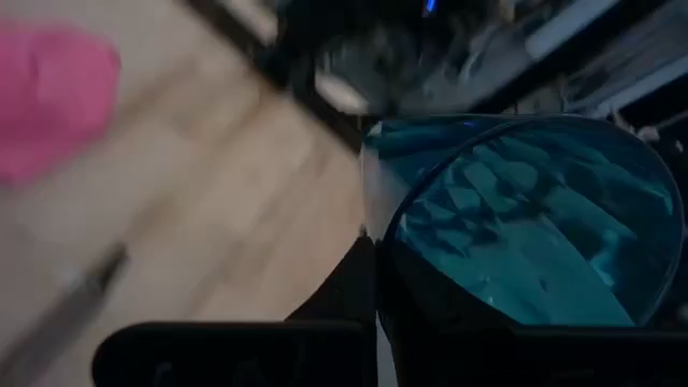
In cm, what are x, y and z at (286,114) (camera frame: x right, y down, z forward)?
(-12.7, -17.5, 73.9)

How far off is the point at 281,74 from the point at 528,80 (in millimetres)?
490

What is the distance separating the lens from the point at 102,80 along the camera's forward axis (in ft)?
1.697

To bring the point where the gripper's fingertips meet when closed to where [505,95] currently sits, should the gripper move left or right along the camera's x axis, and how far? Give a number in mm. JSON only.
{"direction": "right", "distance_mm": 276}

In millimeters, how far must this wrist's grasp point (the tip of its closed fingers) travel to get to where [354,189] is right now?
663

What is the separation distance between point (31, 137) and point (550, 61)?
2.471ft

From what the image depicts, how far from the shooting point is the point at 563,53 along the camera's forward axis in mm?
549

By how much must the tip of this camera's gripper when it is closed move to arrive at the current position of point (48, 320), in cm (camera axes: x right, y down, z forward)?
(-30.7, 10.5, 23.4)

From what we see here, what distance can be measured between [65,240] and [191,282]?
6.12 inches

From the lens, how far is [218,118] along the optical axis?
0.627m

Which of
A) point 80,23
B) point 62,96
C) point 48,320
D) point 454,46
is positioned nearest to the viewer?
point 48,320

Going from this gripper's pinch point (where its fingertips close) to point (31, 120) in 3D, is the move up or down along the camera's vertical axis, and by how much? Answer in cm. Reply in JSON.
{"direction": "up", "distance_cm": 11.3}

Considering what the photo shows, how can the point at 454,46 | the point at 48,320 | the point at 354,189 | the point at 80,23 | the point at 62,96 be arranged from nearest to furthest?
the point at 48,320 → the point at 62,96 → the point at 80,23 → the point at 354,189 → the point at 454,46

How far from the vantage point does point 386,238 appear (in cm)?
10.3

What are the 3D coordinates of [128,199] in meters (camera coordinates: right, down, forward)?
(-0.300, 0.004, 0.475)

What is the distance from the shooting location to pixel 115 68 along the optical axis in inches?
21.41

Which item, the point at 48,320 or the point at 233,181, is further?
the point at 233,181

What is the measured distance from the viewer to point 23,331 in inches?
12.90

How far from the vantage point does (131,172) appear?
493mm

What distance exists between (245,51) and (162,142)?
31.0 cm

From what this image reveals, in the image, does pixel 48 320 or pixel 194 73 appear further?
pixel 194 73

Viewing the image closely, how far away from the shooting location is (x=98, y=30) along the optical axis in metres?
0.553

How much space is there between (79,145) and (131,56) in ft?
0.641

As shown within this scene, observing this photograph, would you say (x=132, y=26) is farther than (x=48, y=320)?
Yes

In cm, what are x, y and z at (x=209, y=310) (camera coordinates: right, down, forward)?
(-19.0, 15.7, 47.9)

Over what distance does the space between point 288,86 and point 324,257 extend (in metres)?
0.391

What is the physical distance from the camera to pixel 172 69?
24.01 inches
